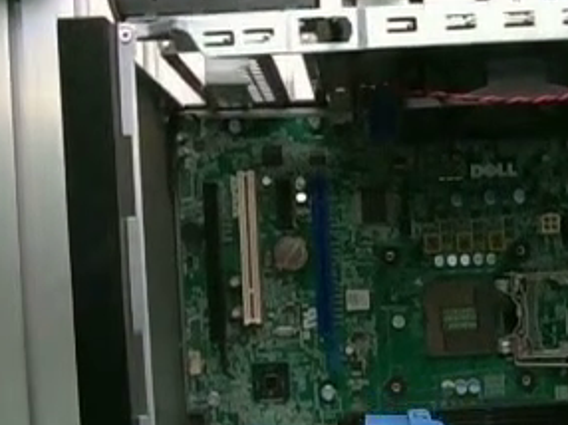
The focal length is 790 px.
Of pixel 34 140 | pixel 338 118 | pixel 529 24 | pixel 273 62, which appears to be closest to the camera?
pixel 529 24

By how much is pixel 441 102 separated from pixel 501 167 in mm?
149

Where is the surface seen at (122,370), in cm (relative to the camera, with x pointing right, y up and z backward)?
(-6.0, -6.0, -29.9)

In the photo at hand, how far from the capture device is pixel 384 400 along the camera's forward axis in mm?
439

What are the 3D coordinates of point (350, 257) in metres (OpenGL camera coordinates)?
(0.039, -0.026, -0.448)

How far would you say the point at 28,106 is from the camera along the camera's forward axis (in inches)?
19.47

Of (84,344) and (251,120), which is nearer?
(84,344)

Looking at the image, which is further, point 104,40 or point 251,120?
point 251,120

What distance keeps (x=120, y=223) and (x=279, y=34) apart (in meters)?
0.092

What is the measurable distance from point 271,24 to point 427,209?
7.11 inches

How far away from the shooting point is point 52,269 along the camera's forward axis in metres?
0.486

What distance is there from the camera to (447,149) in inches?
17.60

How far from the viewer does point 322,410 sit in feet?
1.453

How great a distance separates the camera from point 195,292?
0.454 metres

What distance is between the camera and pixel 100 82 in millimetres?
308

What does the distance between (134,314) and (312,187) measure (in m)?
0.172

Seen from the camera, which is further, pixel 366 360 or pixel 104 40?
pixel 366 360

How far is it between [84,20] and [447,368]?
0.866 ft

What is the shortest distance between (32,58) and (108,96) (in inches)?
8.31

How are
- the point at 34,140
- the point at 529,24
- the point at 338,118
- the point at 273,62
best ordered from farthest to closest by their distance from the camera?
the point at 34,140
the point at 338,118
the point at 273,62
the point at 529,24

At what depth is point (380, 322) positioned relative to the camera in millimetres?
443

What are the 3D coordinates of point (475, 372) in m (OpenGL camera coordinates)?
(0.110, -0.091, -0.436)

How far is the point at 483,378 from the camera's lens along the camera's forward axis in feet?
1.426
